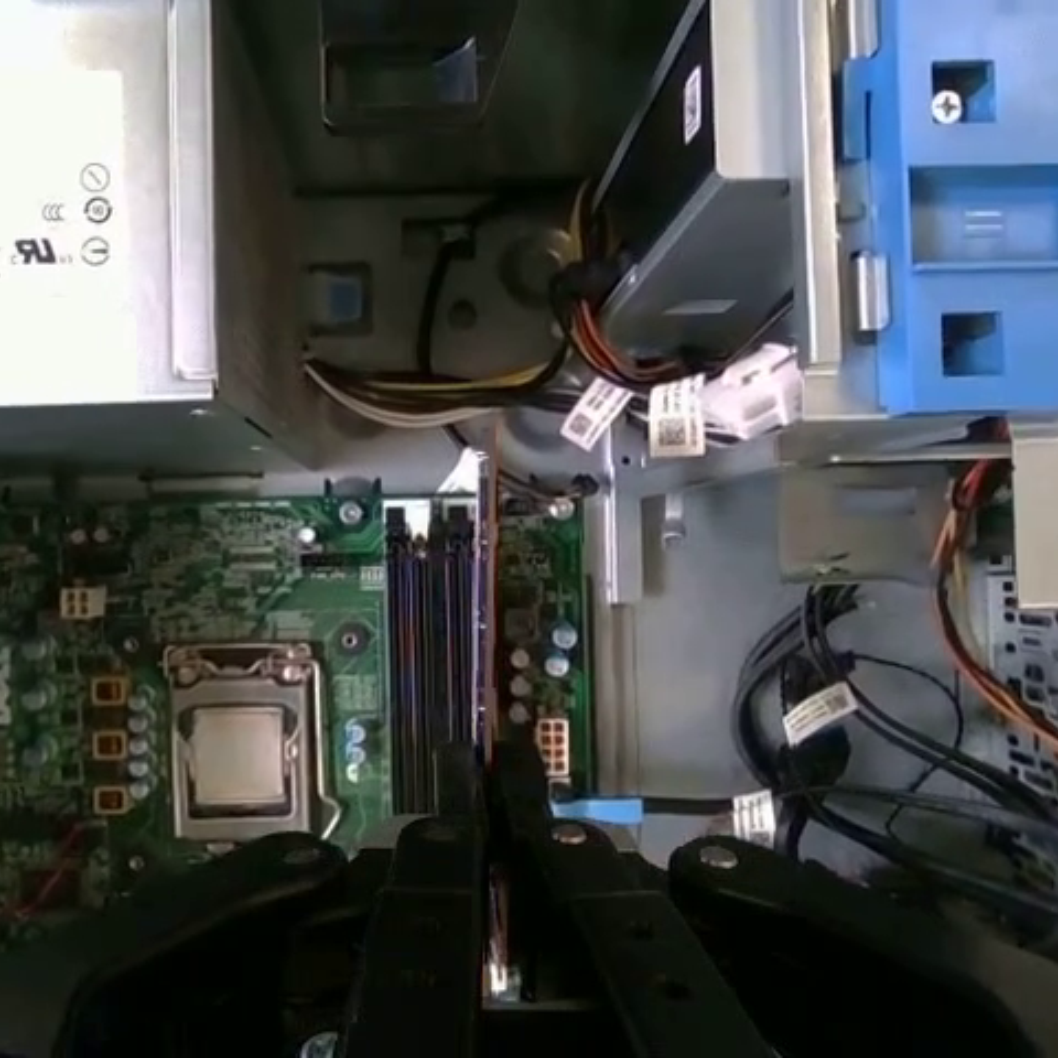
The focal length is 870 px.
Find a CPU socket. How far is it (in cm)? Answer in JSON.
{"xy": [245, 699], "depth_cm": 29.4}
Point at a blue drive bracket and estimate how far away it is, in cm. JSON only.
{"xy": [984, 111], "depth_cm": 14.8}
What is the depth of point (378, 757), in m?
0.30
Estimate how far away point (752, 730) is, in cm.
31.2
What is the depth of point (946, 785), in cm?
30.5
